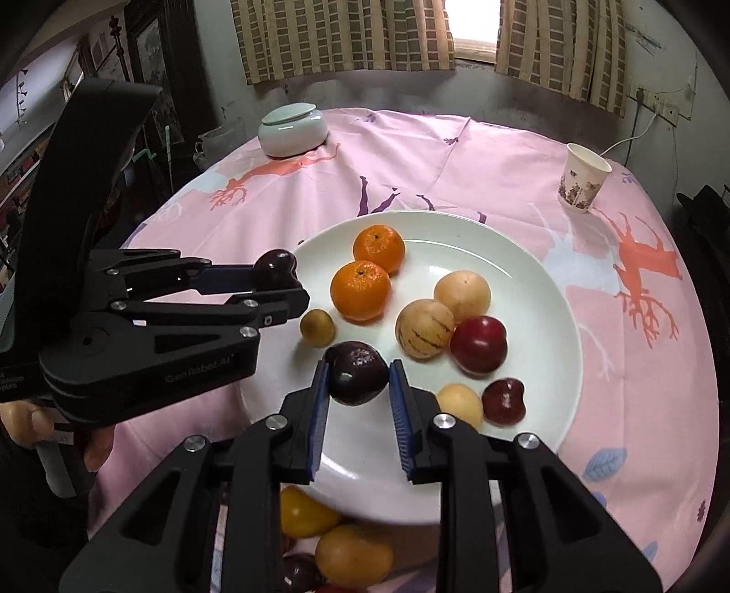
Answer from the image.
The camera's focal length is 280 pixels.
**Depth of point (181, 219) from the viewer? (Unit: inches) Use a full sentence.**
The z-distance from the camera to point (181, 219) is 14.9in.

**How far do you reckon point (441, 296) is from point (431, 358)? (Unit: inches) Use a full sentence.**
Point (431, 358) lies at a distance from point (441, 296) of about 1.8in.

**Estimate how far point (514, 292) lies from point (288, 220) in the physical scene. (Unit: inches) Use a full sentence.**
The distance of point (288, 220) from point (514, 292) is about 10.4in.

**how far away is point (441, 296) from the camera in this shot
(Unit: inches) Use a full sentence.**
The photo places point (441, 296) at a depth of 8.0in.

